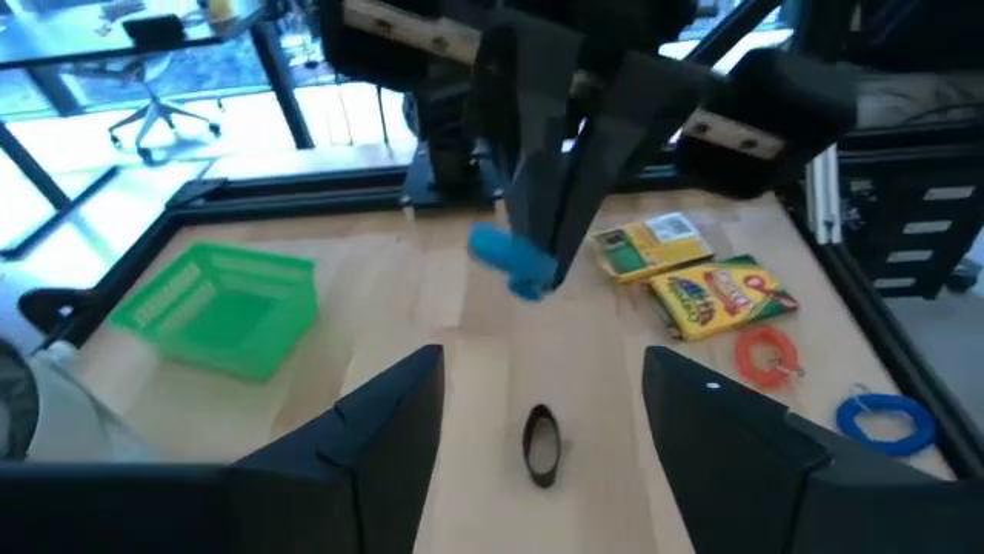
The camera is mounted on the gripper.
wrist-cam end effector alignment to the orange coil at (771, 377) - 19.5 centimetres right / 13.9 centimetres down
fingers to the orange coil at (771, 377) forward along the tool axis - 22.9 centimetres
